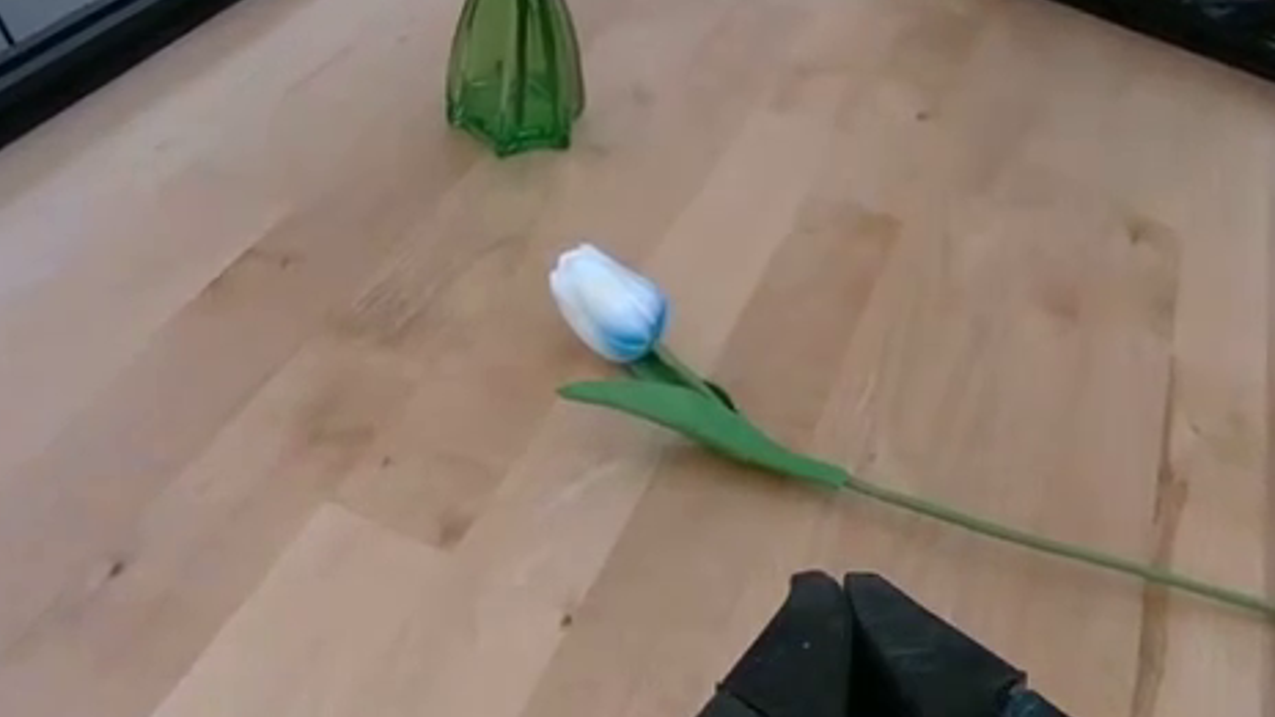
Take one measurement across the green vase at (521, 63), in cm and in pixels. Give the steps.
Physical size ≈ 5.6 cm
Endpoints: (452, 63), (578, 63)
Size in pixels = 578 - 452 = 126 px
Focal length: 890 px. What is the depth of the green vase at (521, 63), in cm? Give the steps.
Distance from the camera = focal length × physical size / size in pixels = 890 × 5.6 / 126 = 39.6 cm
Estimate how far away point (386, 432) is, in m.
0.32
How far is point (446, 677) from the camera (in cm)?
27.2
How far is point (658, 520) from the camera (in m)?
0.32
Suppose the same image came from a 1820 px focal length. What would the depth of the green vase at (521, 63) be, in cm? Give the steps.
Distance from the camera = focal length × physical size / size in pixels = 1820 × 5.6 / 126 = 80.9 cm
